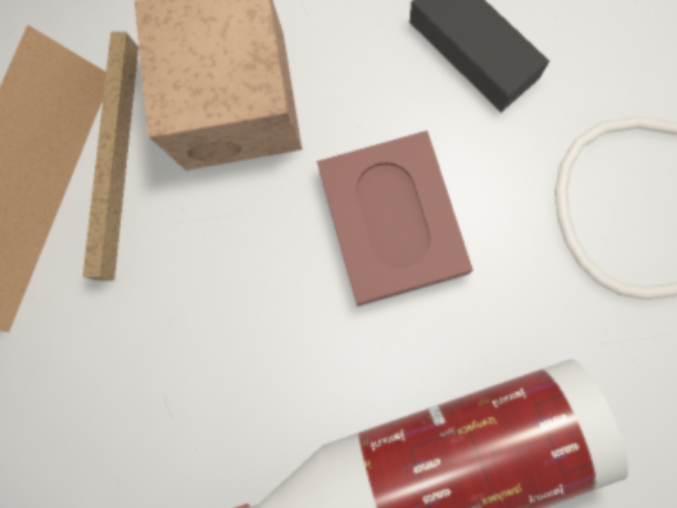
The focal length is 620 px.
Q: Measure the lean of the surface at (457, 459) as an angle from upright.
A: 75 deg.
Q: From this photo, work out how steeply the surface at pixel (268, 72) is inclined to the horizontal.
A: 0 deg.
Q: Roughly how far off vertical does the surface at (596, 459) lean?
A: 66 deg.
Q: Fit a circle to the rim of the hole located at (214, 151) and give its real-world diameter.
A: 1.1 inches.
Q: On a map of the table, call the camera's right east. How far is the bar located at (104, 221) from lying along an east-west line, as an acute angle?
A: 89 deg.
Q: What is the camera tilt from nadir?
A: 10 deg.
